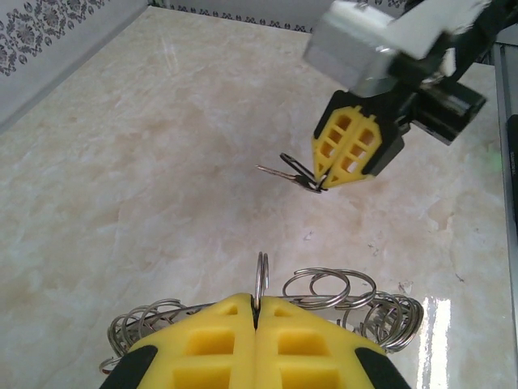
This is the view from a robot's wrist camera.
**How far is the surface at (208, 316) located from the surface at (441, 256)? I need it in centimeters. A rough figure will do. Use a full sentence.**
In the real scene, the surface at (208, 316) and the surface at (441, 256) are separated by 35 centimeters, point to point.

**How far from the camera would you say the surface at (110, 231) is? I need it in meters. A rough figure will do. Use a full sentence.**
Looking through the camera, the surface at (110, 231) is about 0.38 meters away.

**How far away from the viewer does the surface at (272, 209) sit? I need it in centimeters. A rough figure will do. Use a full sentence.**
The z-distance from the camera to the surface at (272, 209) is 39 centimeters.

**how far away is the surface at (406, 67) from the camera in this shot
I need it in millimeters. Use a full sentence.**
The z-distance from the camera to the surface at (406, 67) is 148 millimeters.

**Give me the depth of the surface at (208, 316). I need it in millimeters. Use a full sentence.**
From where the picture was taken, the surface at (208, 316) is about 77 millimeters away.

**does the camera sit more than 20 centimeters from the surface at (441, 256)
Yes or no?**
yes

